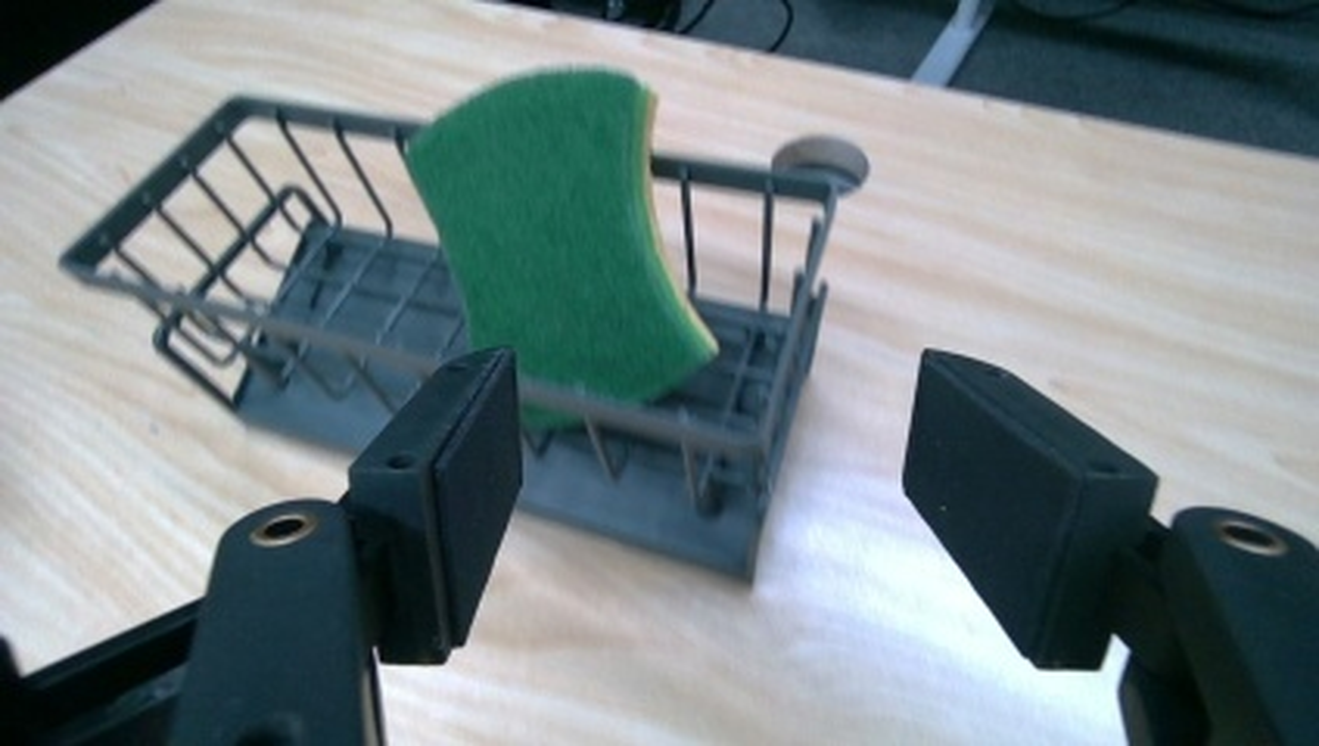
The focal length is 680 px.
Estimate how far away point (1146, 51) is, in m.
1.41
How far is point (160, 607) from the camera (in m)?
0.25
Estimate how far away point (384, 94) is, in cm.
43.0
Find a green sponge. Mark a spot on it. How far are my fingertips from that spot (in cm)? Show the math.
Where the fingertips would meet: pixel (711, 412), depth ≈ 11.2 cm
Green sponge: pixel (530, 163), depth ≈ 19.5 cm
Forward = object depth - fingertip depth = 19.5 - 11.2 = 8.3 cm
Right of the fingertips ≈ -4.6 cm
Down from the fingertips ≈ -6.7 cm
Straight-line distance = √(forward² + right² + down²) = √(8.3² + (-4.6)² + (-6.7)²) = 11.6 cm
